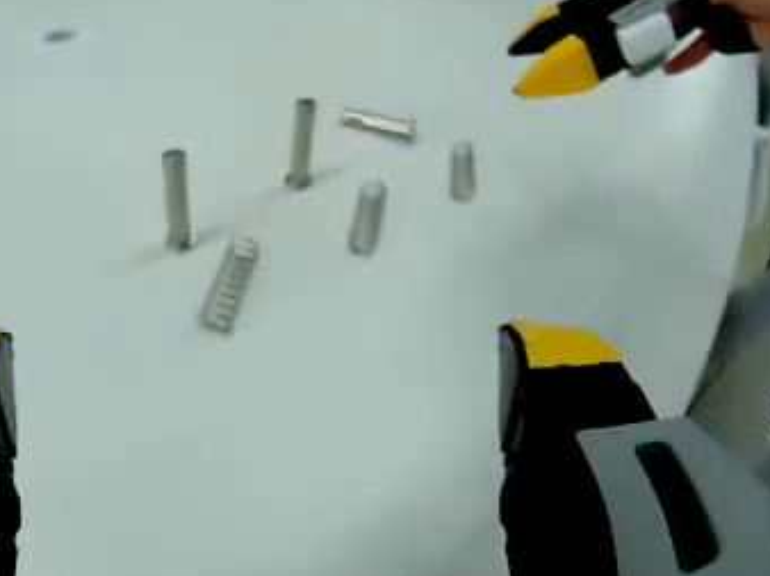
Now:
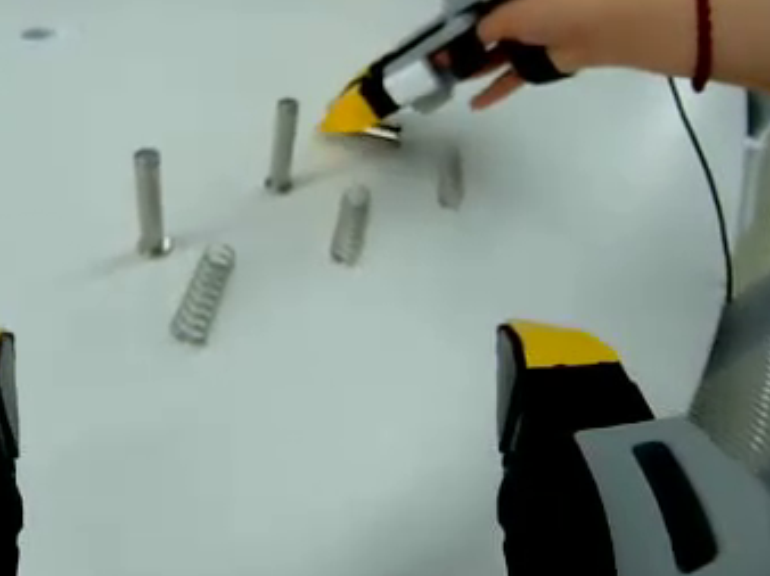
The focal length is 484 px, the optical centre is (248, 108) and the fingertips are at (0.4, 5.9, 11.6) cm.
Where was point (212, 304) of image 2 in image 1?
[237, 294]
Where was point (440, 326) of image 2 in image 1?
[450, 319]
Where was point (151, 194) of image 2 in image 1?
[178, 192]
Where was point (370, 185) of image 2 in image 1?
[385, 179]
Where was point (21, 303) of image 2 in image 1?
[44, 302]
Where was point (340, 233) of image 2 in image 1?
[357, 226]
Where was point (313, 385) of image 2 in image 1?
[331, 371]
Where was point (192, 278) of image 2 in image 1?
[218, 271]
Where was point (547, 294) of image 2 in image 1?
[557, 286]
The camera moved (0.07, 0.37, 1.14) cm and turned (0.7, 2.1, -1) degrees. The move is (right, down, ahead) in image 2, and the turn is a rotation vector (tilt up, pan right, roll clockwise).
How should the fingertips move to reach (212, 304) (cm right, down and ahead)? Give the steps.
Match in image 1: (237, 294)
Lens distortion: small
Corrected for the turn = (237, 294) rotated by (-0.7, -2.1, 1) degrees = (216, 301)
Parallax in x = 216 − 212 = 4 px, too small to triangulate
Estimated depth ≈ 20.3 cm
Right of the camera ≈ -1.6 cm
Down from the camera ≈ 8.8 cm
From the fingertips = (right, down, depth) − fingertips = (-1.6, 8.8, 20.3) − (0.4, 5.9, 11.6) = (-2.0, 2.9, 8.7) cm
Would the fingertips close on that exact spot? no
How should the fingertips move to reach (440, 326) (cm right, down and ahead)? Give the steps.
Match in image 1: (450, 319)
Lens distortion: too large to triangulate
Estimated depth ≈ 19.7 cm
Right of the camera ≈ 9.0 cm
Down from the camera ≈ 10.2 cm
From the fingertips = (right, down, depth) − fingertips = (9.0, 10.2, 19.7) − (0.4, 5.9, 11.6) = (8.6, 4.3, 8.1) cm
Would the fingertips close on that exact spot? no
